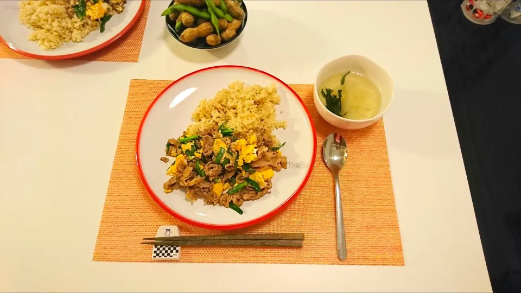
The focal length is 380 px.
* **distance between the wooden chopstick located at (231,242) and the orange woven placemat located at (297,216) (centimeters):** 10.3
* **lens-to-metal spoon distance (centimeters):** 57.4
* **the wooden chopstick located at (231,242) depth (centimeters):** 52.6
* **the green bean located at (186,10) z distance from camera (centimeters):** 61.4
